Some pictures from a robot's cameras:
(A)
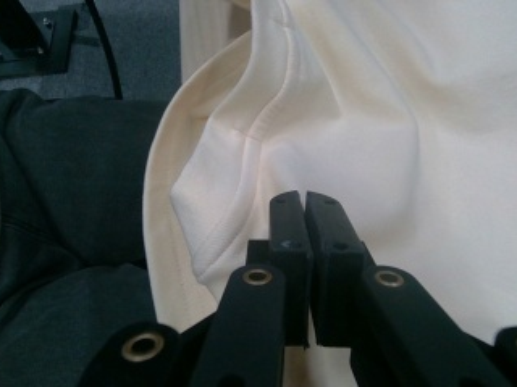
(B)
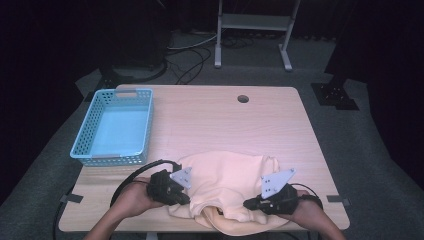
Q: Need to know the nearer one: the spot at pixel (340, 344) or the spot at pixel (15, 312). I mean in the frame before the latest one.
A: the spot at pixel (340, 344)
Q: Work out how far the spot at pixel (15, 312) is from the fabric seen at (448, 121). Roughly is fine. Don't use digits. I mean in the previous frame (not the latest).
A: thirty-four centimetres
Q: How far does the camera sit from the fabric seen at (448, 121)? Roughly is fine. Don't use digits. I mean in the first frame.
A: twenty centimetres
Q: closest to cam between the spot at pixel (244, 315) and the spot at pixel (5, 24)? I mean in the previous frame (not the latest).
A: the spot at pixel (244, 315)
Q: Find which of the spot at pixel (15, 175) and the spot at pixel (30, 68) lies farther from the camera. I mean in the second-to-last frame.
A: the spot at pixel (30, 68)
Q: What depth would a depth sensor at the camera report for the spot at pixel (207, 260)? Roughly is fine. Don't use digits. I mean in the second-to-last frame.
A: thirteen centimetres
